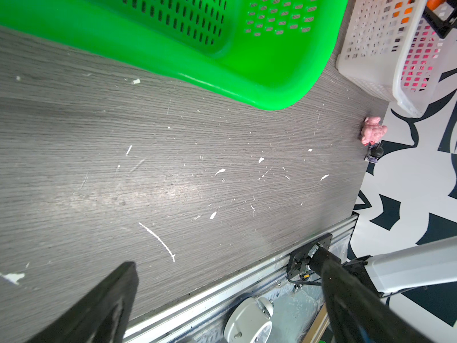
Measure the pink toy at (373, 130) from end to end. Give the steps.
True size ≈ 6.1 cm
Edges: (361, 131), (387, 130)
Size in pixels = √((387 − 361)² + (131 − 130)²) = 26 px
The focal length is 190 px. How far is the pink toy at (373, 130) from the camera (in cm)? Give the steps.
Distance from the camera = focal length × true size / size in pixels = 190 × 6.1 / 26 = 44.6 cm
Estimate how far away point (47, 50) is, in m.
0.129
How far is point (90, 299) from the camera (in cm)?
6.9
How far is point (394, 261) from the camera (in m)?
0.380
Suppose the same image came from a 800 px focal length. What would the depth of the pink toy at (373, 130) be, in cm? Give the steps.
Distance from the camera = focal length × true size / size in pixels = 800 × 6.1 / 26 = 187.7 cm
